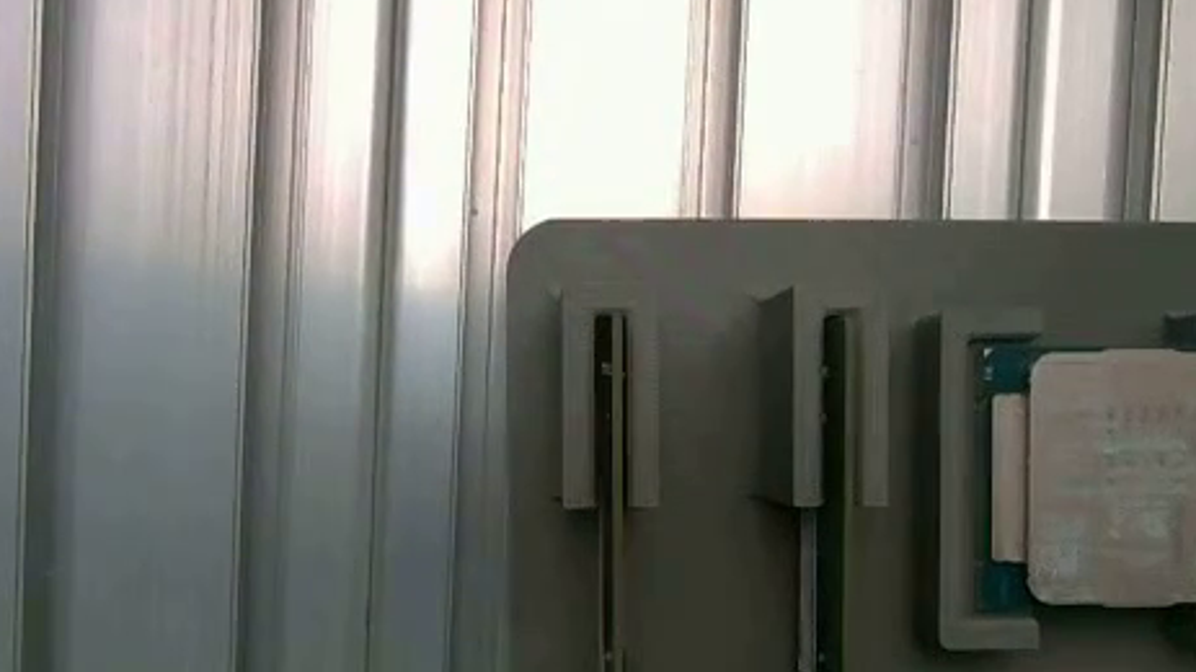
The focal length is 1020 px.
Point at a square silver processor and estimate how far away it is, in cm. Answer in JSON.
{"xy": [1148, 474], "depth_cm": 16.9}
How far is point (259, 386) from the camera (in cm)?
18.8
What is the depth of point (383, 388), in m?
0.188
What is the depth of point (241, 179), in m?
0.187
